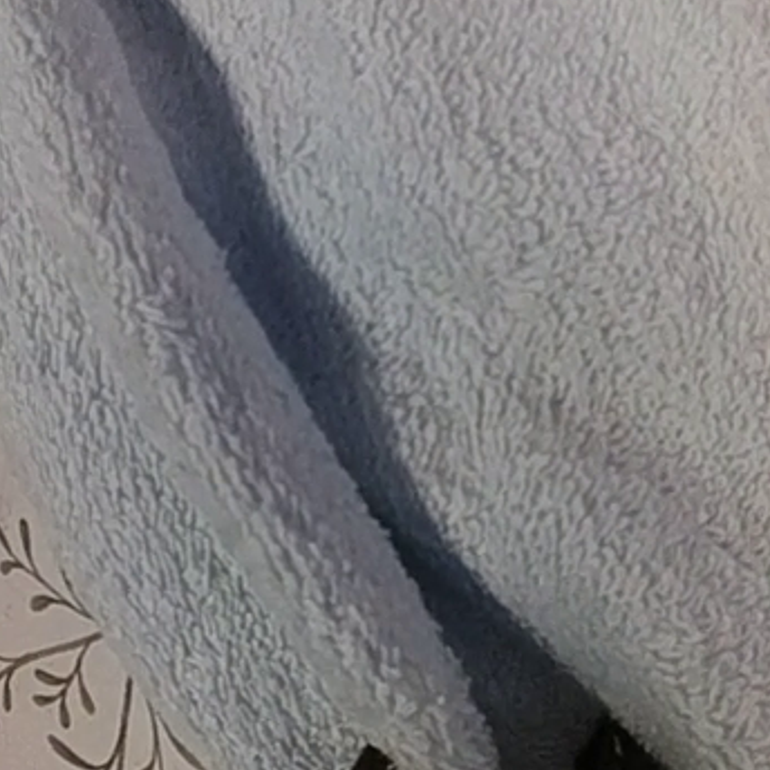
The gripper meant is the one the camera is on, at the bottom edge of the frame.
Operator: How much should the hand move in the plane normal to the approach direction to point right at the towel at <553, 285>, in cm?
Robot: right: 0.6 / up: 5.9
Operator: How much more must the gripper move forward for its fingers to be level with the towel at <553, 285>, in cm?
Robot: 2.1
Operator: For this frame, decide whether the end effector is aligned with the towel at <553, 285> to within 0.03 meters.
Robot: No
